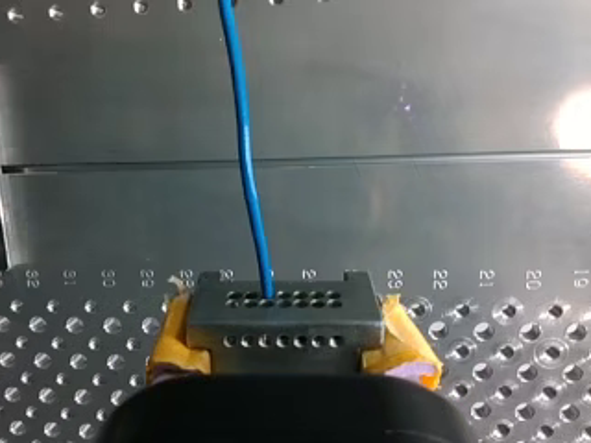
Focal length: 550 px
Checking: how far is the point at (x=37, y=227) from my camera right now?
A. 10.6 cm
B. 17.0 cm
C. 27.1 cm
D. 43.3 cm
Answer: C
At what distance from the camera does the point at (x=351, y=119) appear?
A. 17.0 cm
B. 24.6 cm
C. 35.8 cm
Answer: B
What is the depth value of the point at (x=386, y=235)?
A. 25.5 cm
B. 41.0 cm
C. 15.8 cm
Answer: A
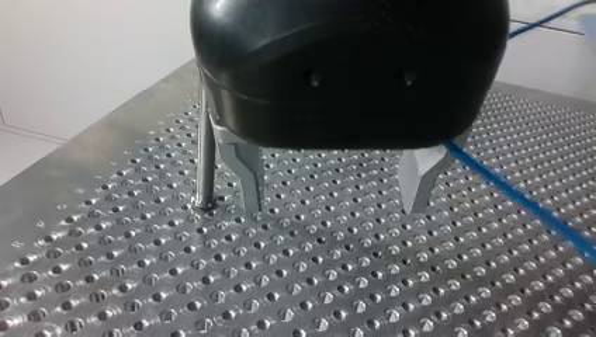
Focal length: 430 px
Checking: how far is the point at (x=578, y=62) from my camera right now?
A. 103.8 cm
B. 63.1 cm
Answer: A
At what distance from the camera does the point at (x=159, y=48) appear?
A. 125.3 cm
B. 88.6 cm
Answer: A
What is the depth value of the point at (x=370, y=202)?
A. 34.7 cm
B. 20.2 cm
C. 59.4 cm
Answer: A
